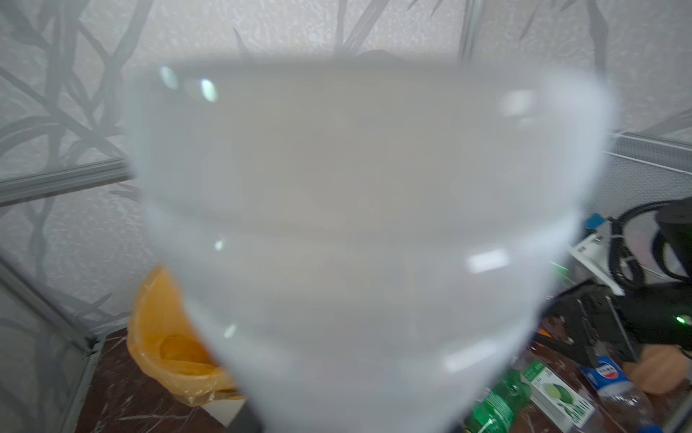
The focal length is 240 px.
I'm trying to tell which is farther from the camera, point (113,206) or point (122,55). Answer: point (113,206)
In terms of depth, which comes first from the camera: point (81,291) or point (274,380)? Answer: point (274,380)
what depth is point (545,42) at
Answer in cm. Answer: ~59.2 centimetres
